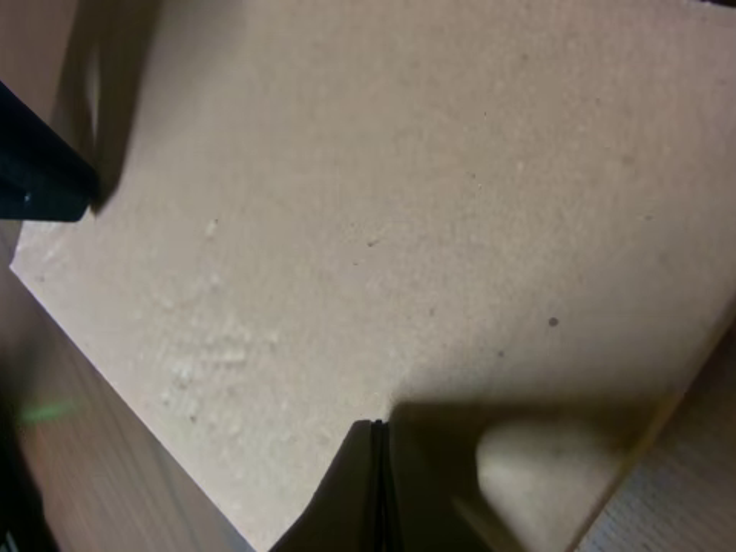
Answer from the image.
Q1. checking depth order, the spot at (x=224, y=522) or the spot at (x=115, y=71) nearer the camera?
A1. The spot at (x=115, y=71)

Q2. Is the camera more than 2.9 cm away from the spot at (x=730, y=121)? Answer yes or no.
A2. Yes

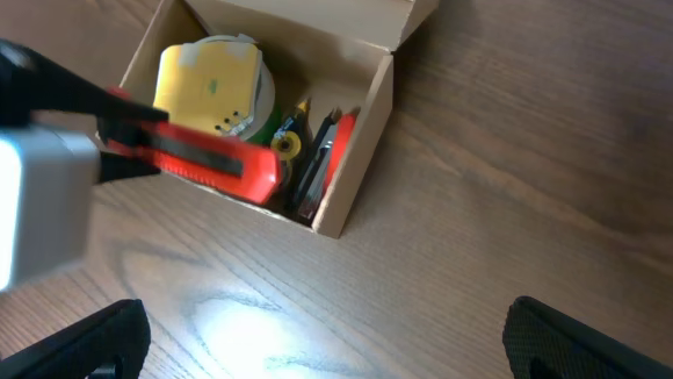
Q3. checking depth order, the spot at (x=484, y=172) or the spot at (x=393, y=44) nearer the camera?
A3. The spot at (x=393, y=44)

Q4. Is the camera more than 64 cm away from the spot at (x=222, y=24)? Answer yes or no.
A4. No

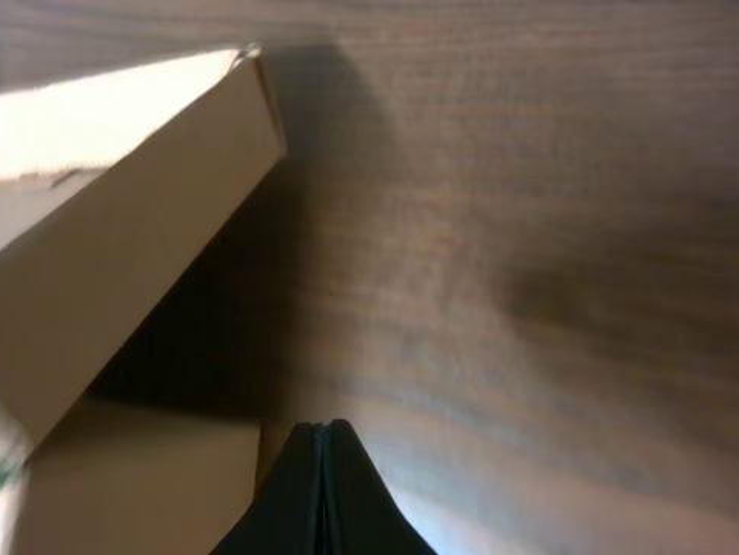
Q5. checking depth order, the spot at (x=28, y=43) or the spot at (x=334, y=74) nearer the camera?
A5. The spot at (x=334, y=74)

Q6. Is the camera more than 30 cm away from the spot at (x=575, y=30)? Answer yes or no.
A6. No

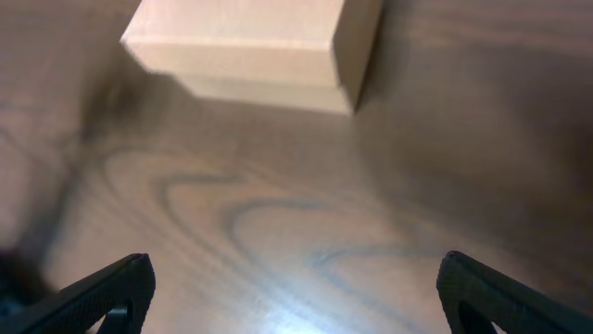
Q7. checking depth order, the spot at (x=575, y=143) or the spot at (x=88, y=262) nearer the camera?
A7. The spot at (x=575, y=143)

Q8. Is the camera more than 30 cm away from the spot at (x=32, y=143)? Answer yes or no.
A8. Yes

